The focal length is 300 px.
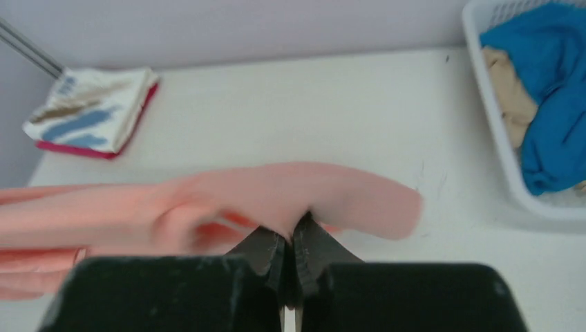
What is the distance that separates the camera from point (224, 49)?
644mm

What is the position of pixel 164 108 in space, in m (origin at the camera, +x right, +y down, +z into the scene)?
(-0.282, -0.125, 0.661)

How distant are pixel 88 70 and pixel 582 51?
3.068ft

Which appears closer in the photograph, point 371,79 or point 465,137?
point 465,137

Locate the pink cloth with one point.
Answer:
(291, 200)

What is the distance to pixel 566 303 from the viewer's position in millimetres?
344

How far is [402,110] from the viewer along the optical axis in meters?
0.52

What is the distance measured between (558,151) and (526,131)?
1.68 inches

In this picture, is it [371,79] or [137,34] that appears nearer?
[371,79]

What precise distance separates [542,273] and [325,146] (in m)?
0.34

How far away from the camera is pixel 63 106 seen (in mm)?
665

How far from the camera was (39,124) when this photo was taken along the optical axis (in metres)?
0.65

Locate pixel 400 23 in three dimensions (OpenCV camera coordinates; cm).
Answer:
(19.6, -25.5, 53.6)

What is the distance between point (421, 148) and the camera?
1.560 ft

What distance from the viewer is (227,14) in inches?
22.33

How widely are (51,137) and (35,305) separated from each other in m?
0.33

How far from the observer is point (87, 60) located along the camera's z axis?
0.73 meters

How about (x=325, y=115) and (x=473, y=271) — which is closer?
(x=473, y=271)
